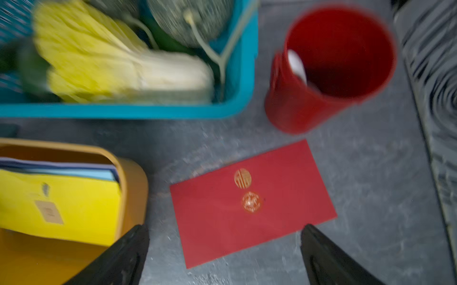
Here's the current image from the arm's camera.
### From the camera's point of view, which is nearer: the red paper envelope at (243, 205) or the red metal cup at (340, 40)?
The red metal cup

